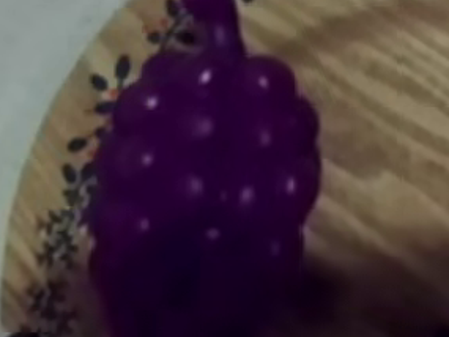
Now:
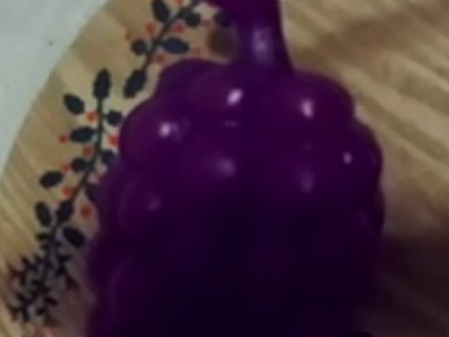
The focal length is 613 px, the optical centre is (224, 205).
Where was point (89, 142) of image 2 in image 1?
[108, 113]
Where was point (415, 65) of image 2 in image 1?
[378, 53]
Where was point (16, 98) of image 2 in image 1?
[49, 80]
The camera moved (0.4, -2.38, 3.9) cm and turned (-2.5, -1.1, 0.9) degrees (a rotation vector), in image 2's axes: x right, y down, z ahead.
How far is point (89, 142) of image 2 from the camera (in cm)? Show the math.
Same point in image 1: (108, 113)
Lens distortion: small
Without the rotation = (108, 113) rotated by (2.5, 1.1, -0.9) degrees = (118, 88)
Parallax in y = 88 − 142 = -54 px
Pixels from centre = 88 − 205 = -117 px
Depth = (focal length × move down − pixels from centre × move ahead) ÷ parallax = (613 × (-2.38) − (-117) × 3.9) ÷ (-54) = (-1458.94 − (-456.3)) ÷ (-54) = -1002.64 ÷ (-54) = 18.6 cm
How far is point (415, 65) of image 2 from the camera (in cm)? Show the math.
Same point in image 1: (378, 53)
Lens distortion: too large to triangulate
Depth ≈ 16.3 cm
